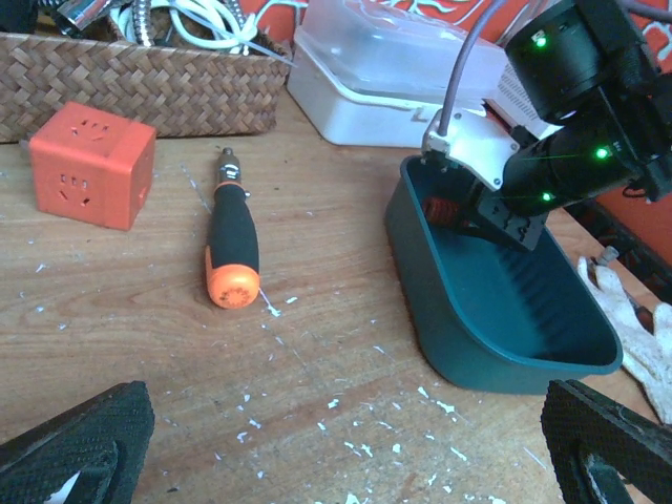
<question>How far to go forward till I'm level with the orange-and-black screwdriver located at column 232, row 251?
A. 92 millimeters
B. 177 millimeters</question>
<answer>B. 177 millimeters</answer>
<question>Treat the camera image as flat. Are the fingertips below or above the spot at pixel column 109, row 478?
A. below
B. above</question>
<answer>B. above</answer>
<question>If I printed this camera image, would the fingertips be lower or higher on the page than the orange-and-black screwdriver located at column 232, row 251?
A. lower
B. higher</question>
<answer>A. lower</answer>
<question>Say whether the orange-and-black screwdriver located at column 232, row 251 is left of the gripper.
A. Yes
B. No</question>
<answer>A. Yes</answer>
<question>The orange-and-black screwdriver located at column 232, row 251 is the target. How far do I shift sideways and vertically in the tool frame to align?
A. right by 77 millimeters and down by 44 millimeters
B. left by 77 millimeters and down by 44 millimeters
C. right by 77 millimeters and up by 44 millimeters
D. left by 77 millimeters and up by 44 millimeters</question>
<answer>B. left by 77 millimeters and down by 44 millimeters</answer>
